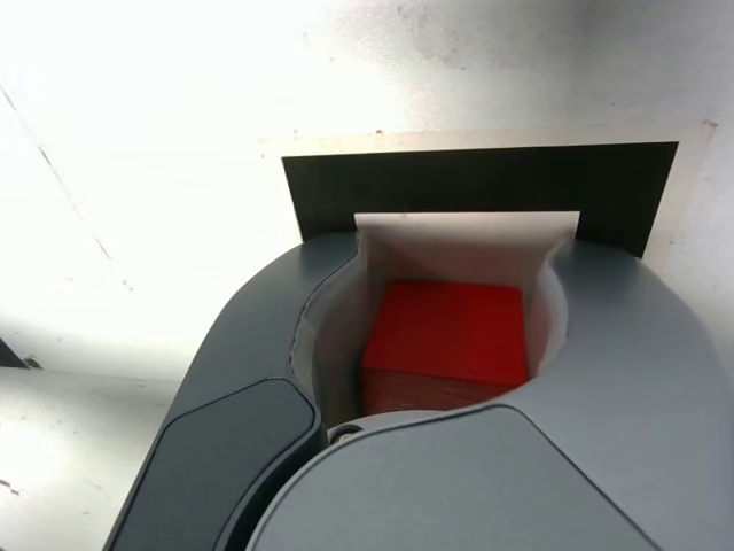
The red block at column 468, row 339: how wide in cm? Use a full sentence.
The span of the red block at column 468, row 339 from edge to edge is 4.1 cm.
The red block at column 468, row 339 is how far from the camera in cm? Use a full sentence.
The red block at column 468, row 339 appears at a camera distance of 11.9 cm.
